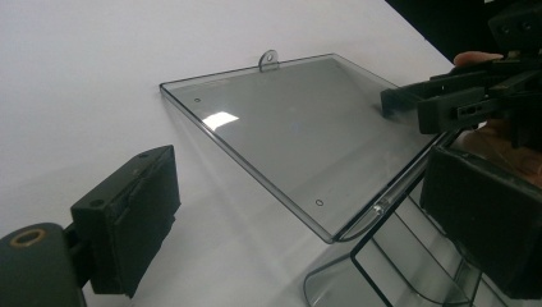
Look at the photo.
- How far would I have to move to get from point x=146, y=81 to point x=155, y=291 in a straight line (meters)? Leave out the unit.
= 0.115
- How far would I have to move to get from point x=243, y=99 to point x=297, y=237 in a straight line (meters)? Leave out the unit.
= 0.098
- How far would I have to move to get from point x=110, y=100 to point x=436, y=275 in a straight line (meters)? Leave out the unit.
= 0.215
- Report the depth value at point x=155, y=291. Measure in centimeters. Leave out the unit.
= 10.6
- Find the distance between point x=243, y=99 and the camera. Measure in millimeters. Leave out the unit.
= 190
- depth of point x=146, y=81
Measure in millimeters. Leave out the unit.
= 164
